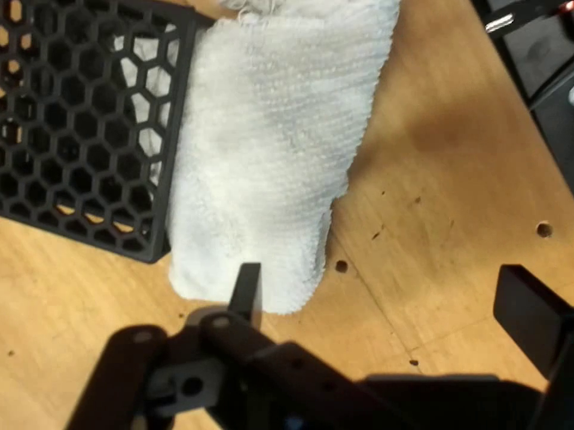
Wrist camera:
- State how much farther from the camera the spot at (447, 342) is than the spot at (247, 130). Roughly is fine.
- 84 mm.
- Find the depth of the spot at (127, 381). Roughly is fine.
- 92 mm.
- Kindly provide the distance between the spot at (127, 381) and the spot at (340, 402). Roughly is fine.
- 45 mm.
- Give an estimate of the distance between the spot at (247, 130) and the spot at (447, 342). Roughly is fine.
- 208 mm.
